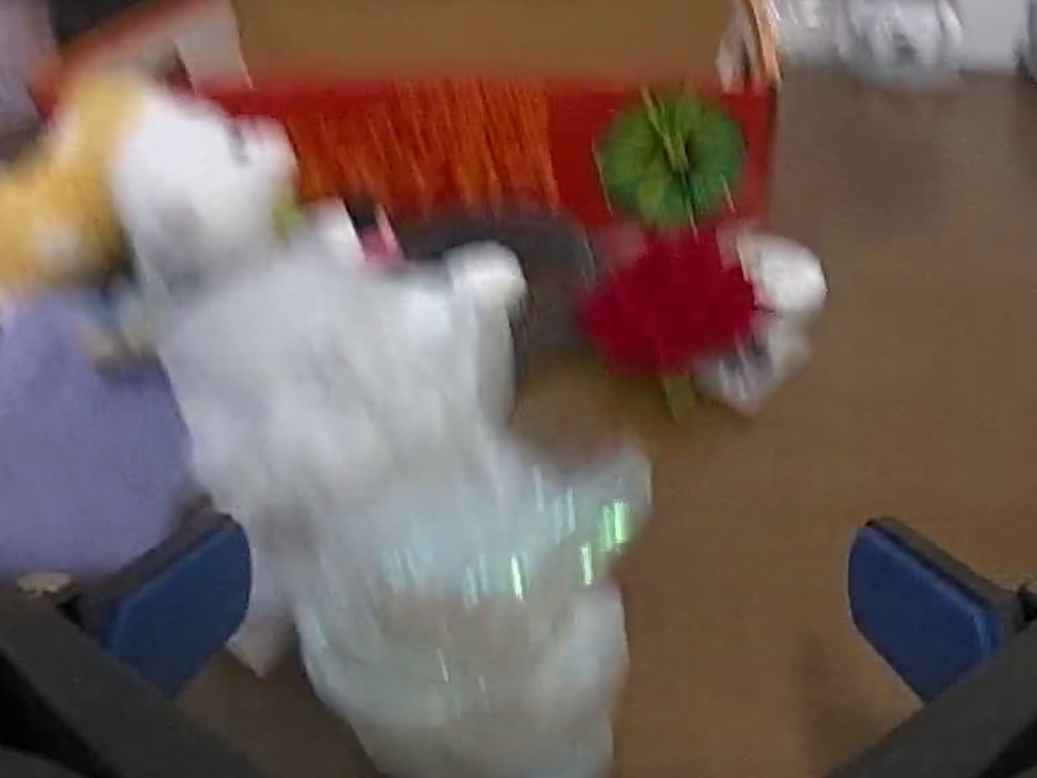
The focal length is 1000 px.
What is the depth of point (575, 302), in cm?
33.5
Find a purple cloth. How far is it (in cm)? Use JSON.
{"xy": [55, 465], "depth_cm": 26.7}
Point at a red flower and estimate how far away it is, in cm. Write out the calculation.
Pixel: (671, 309)
Endpoints: (602, 356), (738, 262)
Size in pixels = √((738 − 602)² + (356 − 262)²) = 165 px
Real size ≈ 5.3 cm
Distance from the camera = focal length × real size / size in pixels = 1000 × 5.3 / 165 = 32.1 cm
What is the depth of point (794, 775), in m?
0.185
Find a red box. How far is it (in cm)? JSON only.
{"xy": [598, 104], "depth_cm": 38.1}
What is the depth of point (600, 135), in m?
0.387
